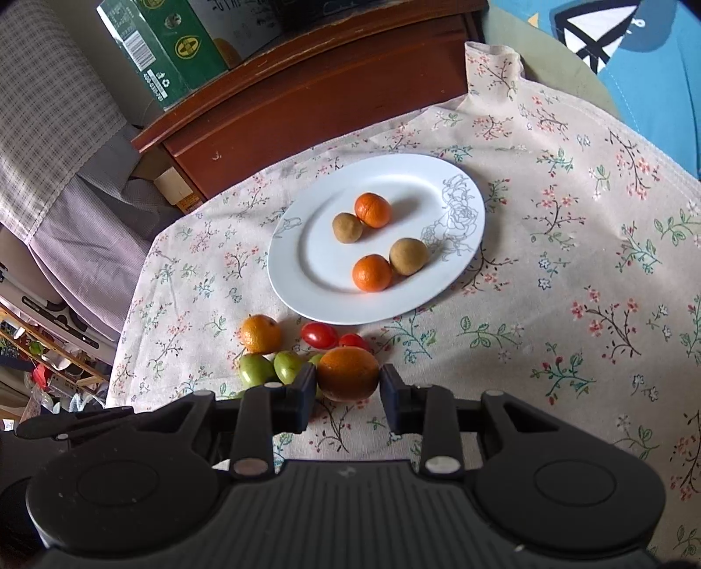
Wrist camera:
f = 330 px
<question>Give me the direct distance from the surface at x=493, y=328 to the surface at x=461, y=237. I need it in inches. Number only.</question>
<answer>3</answer>
<question>distance camera the surface at x=217, y=124
I need it in inches. Number only.</question>
<answer>14</answer>
<question>Give me the range from the camera to the surface at x=102, y=86. I need it in inches. Number only.</question>
<answer>19</answer>
<question>Compare the depth of the surface at x=493, y=328 and the surface at x=461, y=237; which is closer to the camera?</question>
<answer>surface at x=493, y=328</answer>
<question>What depth does the camera see the surface at x=594, y=287 at (inches)? Number only.</question>
<answer>7</answer>
<question>How far apart, point to point, are the surface at x=413, y=269 and the surface at x=594, y=287 (inches)? Number only.</question>
<answer>5</answer>
